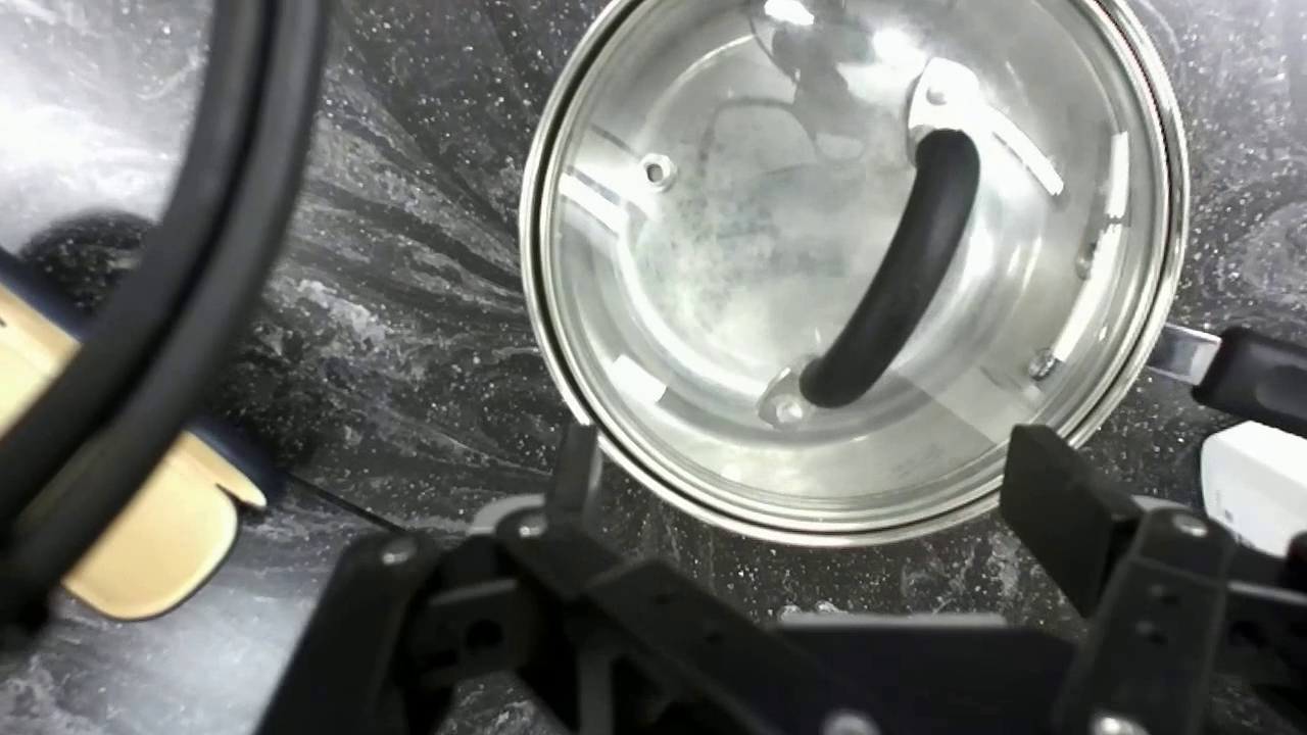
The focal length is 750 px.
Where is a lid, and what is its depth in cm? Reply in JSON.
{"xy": [851, 246], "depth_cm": 29.9}
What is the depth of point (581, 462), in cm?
13.7
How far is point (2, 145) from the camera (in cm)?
30.0
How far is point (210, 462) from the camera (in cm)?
29.9
